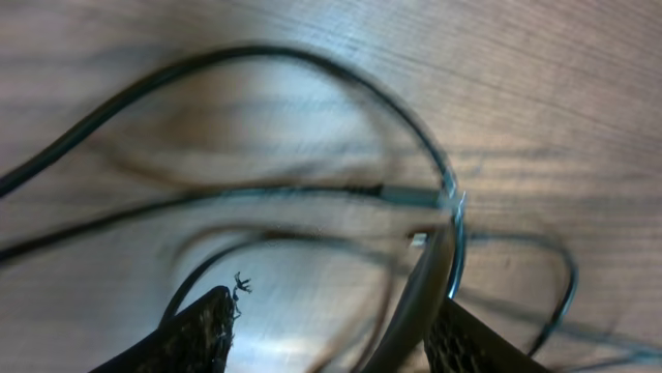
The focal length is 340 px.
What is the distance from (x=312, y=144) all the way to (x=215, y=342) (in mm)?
84

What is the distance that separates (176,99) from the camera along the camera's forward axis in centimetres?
12.4

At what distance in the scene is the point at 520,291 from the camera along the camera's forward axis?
0.196 meters

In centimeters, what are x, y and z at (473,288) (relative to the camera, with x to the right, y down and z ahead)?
(7.8, 5.6, 18.6)

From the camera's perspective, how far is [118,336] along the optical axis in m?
0.143

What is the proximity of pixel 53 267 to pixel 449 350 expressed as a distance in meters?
0.145

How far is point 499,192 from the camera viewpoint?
0.564 feet

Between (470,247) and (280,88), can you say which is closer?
(280,88)

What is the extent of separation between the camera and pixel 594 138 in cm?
17.9

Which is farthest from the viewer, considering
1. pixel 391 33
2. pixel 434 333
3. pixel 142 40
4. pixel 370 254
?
pixel 370 254

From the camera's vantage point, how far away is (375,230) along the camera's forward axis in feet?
0.525

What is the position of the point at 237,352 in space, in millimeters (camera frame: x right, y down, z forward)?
(-45, 79, 159)

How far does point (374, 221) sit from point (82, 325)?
132 mm

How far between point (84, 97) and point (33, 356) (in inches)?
4.26

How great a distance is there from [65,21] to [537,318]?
0.891 ft

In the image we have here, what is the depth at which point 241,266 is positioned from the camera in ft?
0.485

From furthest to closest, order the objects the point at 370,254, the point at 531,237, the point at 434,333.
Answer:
the point at 531,237 > the point at 370,254 > the point at 434,333

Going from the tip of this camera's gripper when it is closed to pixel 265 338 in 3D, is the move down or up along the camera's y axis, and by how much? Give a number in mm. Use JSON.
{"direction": "down", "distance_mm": 39}

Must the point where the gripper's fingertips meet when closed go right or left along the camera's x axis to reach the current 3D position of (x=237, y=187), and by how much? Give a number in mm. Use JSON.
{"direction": "left", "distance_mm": 38}

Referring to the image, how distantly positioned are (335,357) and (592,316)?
0.575 feet

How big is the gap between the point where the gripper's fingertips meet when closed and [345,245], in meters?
0.064

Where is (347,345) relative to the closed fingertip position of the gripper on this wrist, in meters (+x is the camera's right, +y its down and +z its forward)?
(0.009, 0.049, 0.079)

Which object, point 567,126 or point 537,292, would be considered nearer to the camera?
point 567,126

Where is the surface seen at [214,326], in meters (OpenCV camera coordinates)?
(-0.028, 0.034, 0.081)

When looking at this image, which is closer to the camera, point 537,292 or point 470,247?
point 470,247

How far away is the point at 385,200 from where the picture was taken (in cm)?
15.7

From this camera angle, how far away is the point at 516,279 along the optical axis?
0.631 feet
